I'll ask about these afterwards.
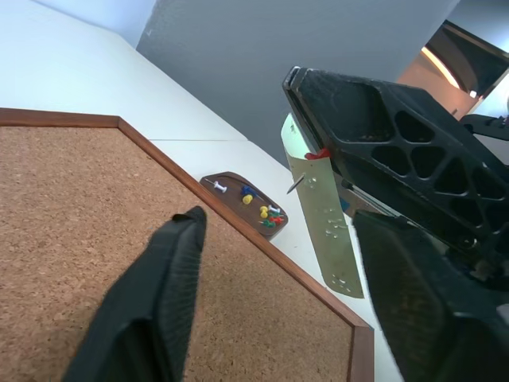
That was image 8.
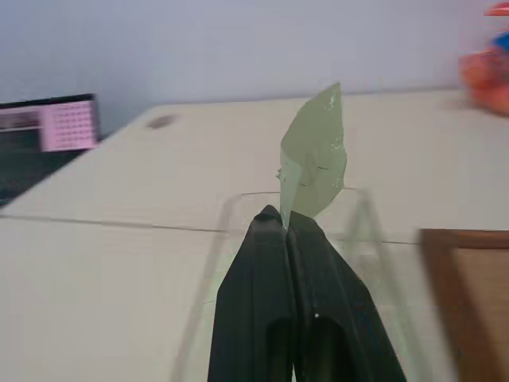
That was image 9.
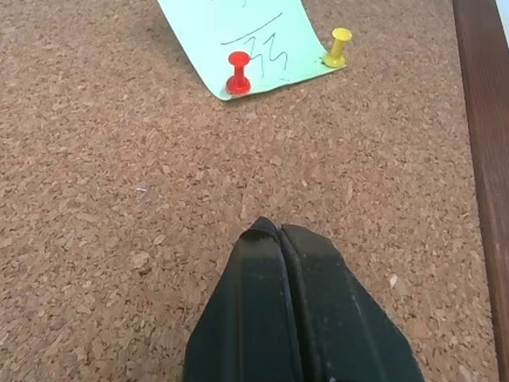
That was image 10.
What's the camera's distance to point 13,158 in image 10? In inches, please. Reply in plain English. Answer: From the lens, point 13,158 in image 10 is about 5.0 in away.
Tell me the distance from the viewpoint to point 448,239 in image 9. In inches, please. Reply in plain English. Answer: Looking through the camera, point 448,239 in image 9 is about 8.7 in away.
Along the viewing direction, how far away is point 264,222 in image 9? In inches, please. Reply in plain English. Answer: Looking through the camera, point 264,222 in image 9 is about 3.3 in away.
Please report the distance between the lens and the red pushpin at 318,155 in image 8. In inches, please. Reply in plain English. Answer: The red pushpin at 318,155 in image 8 appears at a camera distance of 3.4 in.
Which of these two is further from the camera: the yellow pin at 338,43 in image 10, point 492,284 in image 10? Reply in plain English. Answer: Between the yellow pin at 338,43 in image 10 and point 492,284 in image 10, the more distant from the lens is the yellow pin at 338,43 in image 10.
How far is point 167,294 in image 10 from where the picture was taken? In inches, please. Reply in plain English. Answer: The range from the camera to point 167,294 in image 10 is 4.0 in.
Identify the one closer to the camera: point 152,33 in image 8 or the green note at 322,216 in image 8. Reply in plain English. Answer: Of point 152,33 in image 8 and the green note at 322,216 in image 8, the lower depth value goes to the green note at 322,216 in image 8.
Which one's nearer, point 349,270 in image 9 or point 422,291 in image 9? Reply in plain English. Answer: When point 349,270 in image 9 and point 422,291 in image 9 are compared by distance to the camera, the closer is point 349,270 in image 9.
